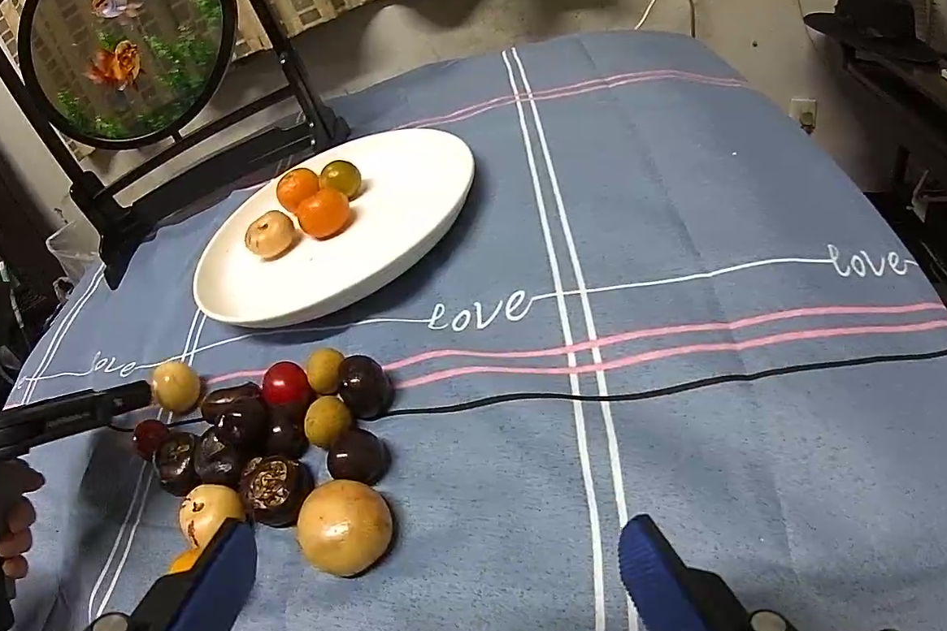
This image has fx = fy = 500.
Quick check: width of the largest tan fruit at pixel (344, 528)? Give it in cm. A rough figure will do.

about 5 centimetres

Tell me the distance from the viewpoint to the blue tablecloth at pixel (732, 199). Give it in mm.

about 271 millimetres

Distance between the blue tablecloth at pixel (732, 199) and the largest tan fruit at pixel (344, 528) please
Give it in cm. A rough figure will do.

about 31 centimetres

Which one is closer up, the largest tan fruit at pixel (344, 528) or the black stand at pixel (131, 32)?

the largest tan fruit

